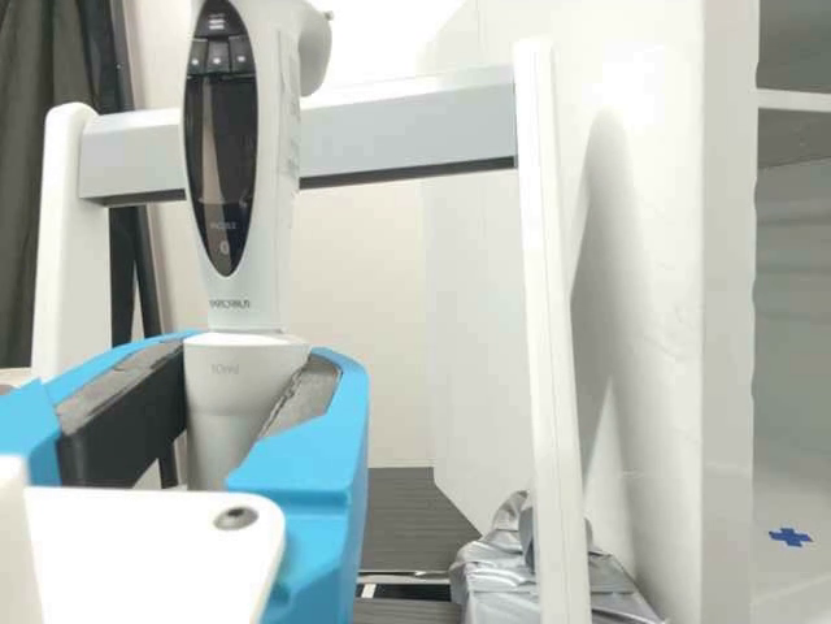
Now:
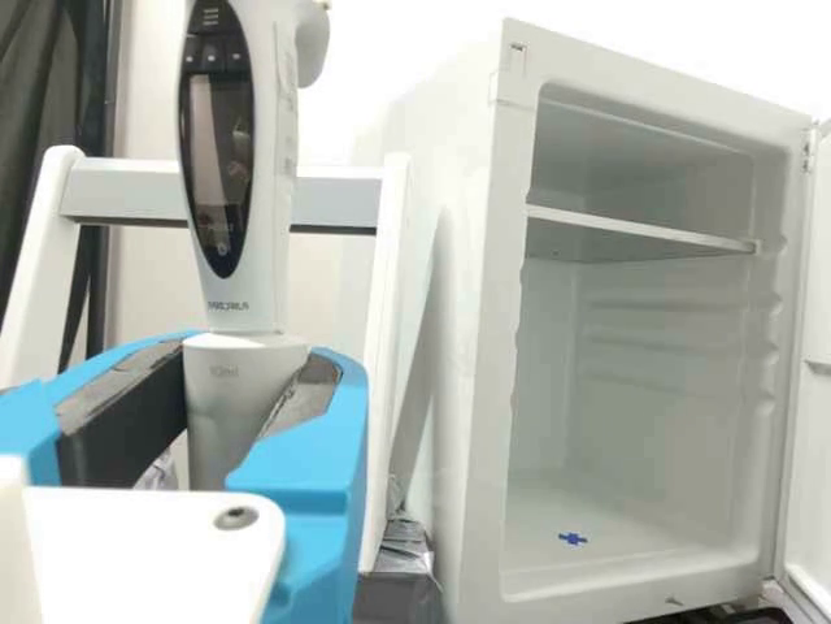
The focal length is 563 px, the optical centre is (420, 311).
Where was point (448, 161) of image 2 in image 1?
[602, 42]
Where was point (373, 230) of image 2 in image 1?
[507, 161]
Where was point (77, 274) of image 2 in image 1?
[121, 262]
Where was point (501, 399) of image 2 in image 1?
[737, 386]
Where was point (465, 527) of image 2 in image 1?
[700, 570]
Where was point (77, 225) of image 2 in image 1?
[104, 208]
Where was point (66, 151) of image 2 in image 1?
[73, 111]
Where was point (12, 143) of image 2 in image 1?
[27, 127]
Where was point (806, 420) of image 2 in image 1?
out of view
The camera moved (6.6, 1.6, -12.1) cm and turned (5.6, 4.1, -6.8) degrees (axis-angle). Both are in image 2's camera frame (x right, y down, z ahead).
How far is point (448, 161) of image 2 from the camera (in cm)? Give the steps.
Same point in image 1: (602, 42)
Lens distortion: small
Without the rotation = (602, 42) rotated by (-5.6, -4.1, 6.8) degrees = (578, 131)
Parallax in x = 578 - 448 = 130 px
Pixels from centre = 578 - 420 = 158 px
Depth = (focal length · move right - pixels from centre · move ahead) / parallax = (563 · 6.6 - 158 · (-12.1)) / 130 = (3715.8 - (-1911.8)) / 130 = 5627.6 / 130 = 43.3 cm
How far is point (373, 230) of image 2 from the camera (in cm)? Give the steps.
Same point in image 1: (507, 161)
Lens distortion: small
Without the rotation = (507, 161) rotated by (-5.6, -4.1, 6.8) degrees = (478, 228)
Parallax in x = 478 - 373 = 105 px
Pixels from centre = 478 - 420 = 58 px
Depth = (focal length · move right - pixels from centre · move ahead) / parallax = (563 · 6.6 - 58 · (-12.1)) / 105 = (3715.8 - (-701.8)) / 105 = 4417.6 / 105 = 42.1 cm
